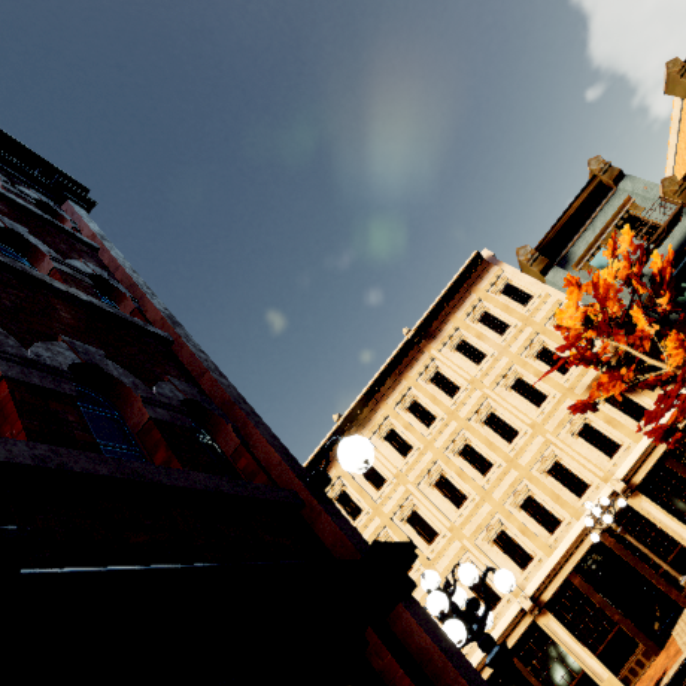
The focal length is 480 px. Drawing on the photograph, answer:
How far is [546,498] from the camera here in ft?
55.8

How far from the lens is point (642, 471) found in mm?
15611

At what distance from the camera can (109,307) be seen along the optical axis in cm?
476

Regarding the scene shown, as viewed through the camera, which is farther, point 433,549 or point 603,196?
point 603,196

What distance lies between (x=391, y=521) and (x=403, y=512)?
23.6 inches

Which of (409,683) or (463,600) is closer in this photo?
(409,683)

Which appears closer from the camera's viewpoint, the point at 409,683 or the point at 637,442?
the point at 409,683

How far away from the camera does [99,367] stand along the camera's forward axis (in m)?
3.59

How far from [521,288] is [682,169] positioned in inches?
475

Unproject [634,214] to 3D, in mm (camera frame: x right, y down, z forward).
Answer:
(11947, -5273, 18630)

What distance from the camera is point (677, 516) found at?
48.9 feet

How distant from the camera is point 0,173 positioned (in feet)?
23.0

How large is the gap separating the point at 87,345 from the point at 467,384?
17760mm

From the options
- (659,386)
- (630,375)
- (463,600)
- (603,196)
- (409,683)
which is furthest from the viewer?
(603,196)

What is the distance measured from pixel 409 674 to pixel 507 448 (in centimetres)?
1660

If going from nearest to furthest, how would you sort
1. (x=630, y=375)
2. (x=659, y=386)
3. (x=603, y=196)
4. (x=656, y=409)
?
(x=656, y=409) → (x=630, y=375) → (x=659, y=386) → (x=603, y=196)

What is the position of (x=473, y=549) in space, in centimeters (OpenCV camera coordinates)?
(487, 756, 1746)

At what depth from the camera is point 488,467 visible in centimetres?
1837

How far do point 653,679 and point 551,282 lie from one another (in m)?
13.3

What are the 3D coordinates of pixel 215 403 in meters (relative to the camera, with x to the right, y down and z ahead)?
(-1.21, 0.58, 4.72)

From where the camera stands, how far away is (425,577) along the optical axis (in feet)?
18.8

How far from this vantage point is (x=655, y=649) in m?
14.0

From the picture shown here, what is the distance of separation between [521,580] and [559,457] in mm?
4512
